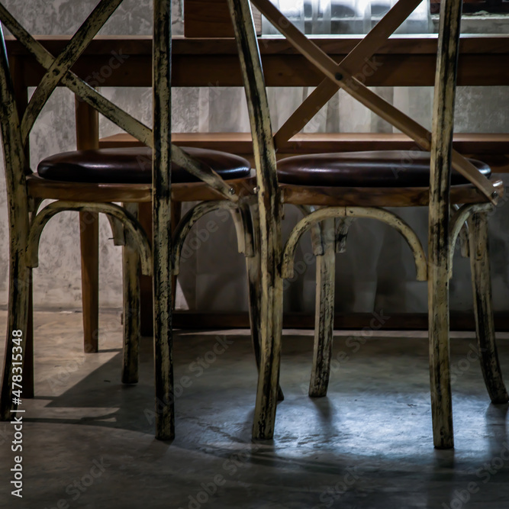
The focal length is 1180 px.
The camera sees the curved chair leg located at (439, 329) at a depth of 209.0 cm.
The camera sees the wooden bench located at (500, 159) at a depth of 285.9 cm.
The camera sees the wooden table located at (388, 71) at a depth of 225.1 cm.
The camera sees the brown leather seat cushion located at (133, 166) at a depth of 226.2 cm.
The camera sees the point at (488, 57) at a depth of 227.7 cm.
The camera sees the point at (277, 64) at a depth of 227.1 cm.
